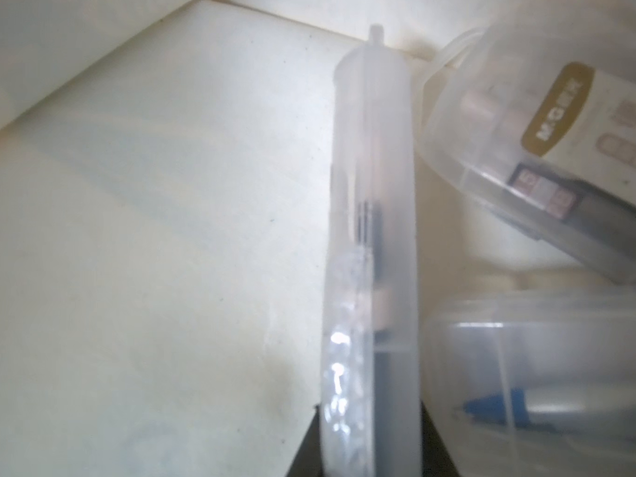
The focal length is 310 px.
less depth (the point at [205, 247] vs the point at [137, 32]):
The point at [205, 247].
the point at [254, 195] camera range:
120 millimeters.
the point at [198, 80] or the point at [207, 315] in front:
The point at [207, 315].
est. distance the point at [100, 243] to the point at [170, 209]:
28 millimeters.
straight-line distance the point at [205, 247] to the point at [254, 195]:
24 millimeters.
the point at [100, 243] camera depth:
128 millimeters.
